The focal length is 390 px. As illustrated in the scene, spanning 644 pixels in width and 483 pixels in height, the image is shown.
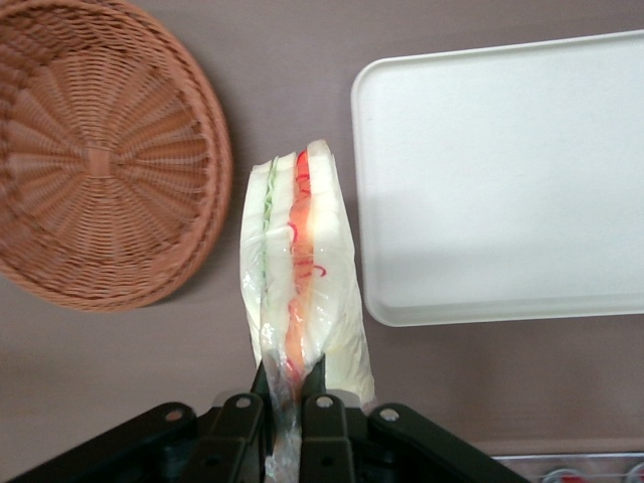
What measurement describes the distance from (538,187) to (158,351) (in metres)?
0.449

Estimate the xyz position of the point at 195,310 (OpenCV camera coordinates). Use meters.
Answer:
(-0.145, 0.072, 0.439)

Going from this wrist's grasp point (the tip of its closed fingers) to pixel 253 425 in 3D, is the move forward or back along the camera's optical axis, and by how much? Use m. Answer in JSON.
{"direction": "back", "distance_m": 0.057}

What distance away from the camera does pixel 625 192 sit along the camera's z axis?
378mm

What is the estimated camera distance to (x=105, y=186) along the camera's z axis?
1.317 feet

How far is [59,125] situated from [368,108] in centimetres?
31.2

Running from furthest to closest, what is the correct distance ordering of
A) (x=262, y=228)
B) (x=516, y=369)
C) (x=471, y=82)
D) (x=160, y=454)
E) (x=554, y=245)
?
(x=516, y=369), (x=554, y=245), (x=471, y=82), (x=262, y=228), (x=160, y=454)

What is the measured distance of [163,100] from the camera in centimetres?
37.9

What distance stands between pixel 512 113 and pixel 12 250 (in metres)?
0.519

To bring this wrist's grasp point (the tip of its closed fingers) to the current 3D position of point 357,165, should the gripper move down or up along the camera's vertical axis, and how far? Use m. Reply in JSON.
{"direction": "up", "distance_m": 0.133}

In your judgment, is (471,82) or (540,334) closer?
(471,82)

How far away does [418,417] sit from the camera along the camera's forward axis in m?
0.109

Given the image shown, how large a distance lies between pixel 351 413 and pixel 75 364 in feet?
1.552

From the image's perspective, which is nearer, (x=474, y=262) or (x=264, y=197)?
(x=264, y=197)

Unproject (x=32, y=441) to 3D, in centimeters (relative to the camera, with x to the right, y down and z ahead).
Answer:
(-36.9, 24.6, 49.2)

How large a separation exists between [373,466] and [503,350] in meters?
0.364

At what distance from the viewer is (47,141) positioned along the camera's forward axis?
0.399m

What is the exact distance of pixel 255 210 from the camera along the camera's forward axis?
19.8 centimetres

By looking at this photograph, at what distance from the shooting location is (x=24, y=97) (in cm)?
39.1

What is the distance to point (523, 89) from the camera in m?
0.366

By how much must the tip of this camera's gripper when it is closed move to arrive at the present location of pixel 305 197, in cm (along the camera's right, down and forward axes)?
(0.3, -7.6, 2.9)

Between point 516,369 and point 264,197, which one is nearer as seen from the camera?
point 264,197

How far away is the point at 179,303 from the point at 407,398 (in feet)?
0.914

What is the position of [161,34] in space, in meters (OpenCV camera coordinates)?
(-0.138, -0.179, 0.327)

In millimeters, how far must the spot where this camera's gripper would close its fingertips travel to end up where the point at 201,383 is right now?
340

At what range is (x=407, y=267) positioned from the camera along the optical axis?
16.04 inches

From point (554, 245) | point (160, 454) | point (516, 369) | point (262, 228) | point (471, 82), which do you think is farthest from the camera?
point (516, 369)
